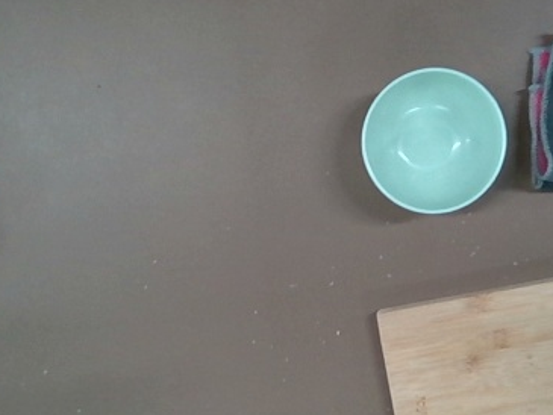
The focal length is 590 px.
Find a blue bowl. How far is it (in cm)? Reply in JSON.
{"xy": [432, 138], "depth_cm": 52.6}
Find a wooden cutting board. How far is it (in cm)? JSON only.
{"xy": [523, 362], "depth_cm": 54.7}
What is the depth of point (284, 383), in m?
0.569
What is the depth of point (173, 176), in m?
0.547
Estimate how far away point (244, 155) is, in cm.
54.4
